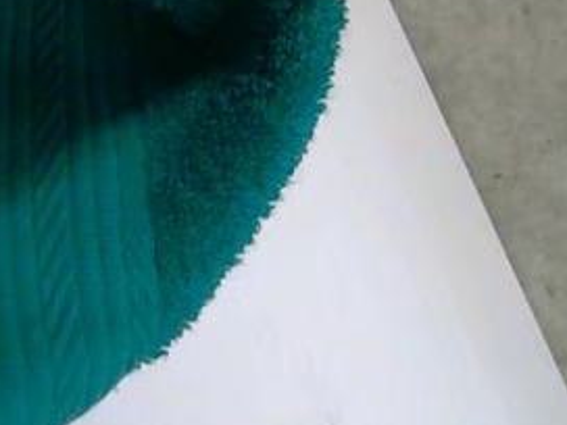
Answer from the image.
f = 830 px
Q1. Could you figure out which of point (213,267) and point (269,221) is farther away?
a: point (269,221)
b: point (213,267)
A1. a

Q2. What distance is point (119,388) from the camera at?
a: 32.6 in
b: 8.6 in
c: 4.4 in
d: 16.7 in
A2. b

Q3. From this vantage point, how far off is point (530,5)?
a: 12.1 in
b: 3.1 in
c: 6.1 in
d: 23.7 in
A3. d

Q4. For this image, determine the depth of point (203,194).
a: 6.1 in
b: 3.7 in
A4. a

Q5. Pick the nearer of point (438,157) and point (142,59).
a: point (142,59)
b: point (438,157)
A5. a

